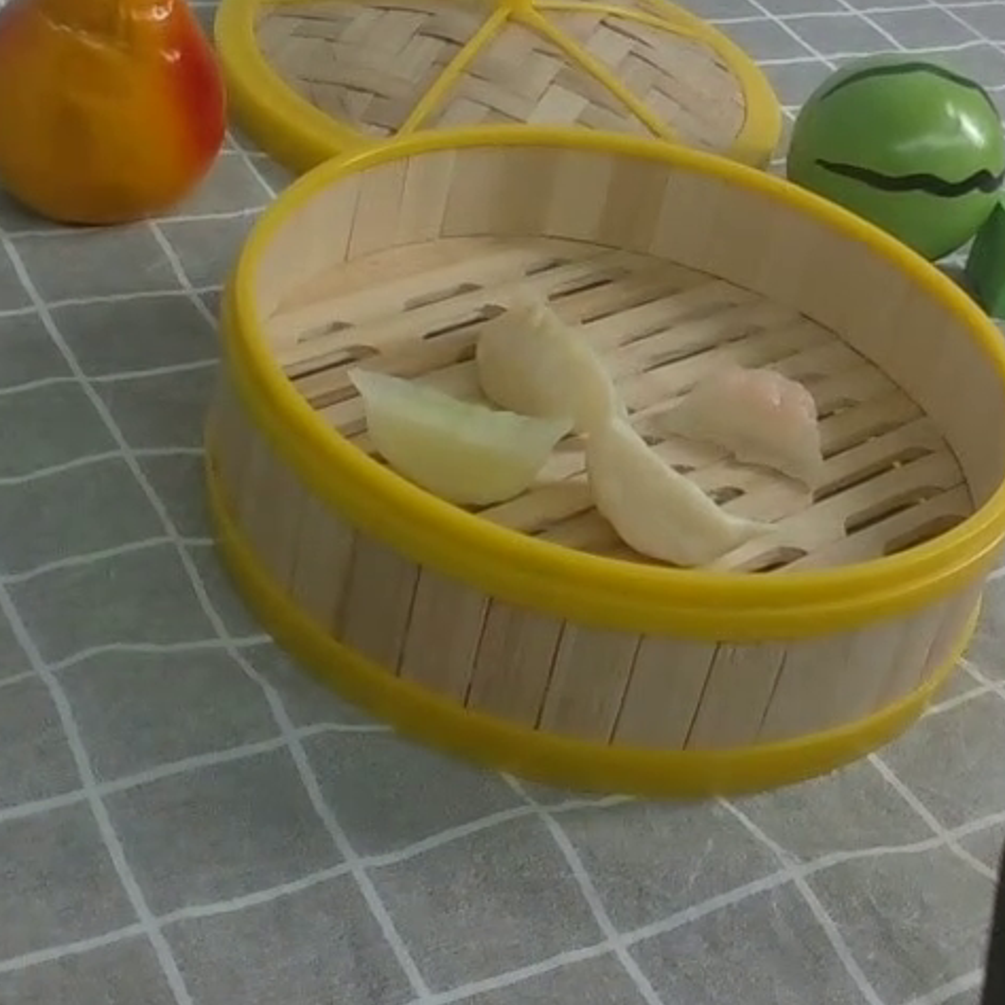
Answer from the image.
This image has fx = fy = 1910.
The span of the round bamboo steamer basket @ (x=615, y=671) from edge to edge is 7.9in.
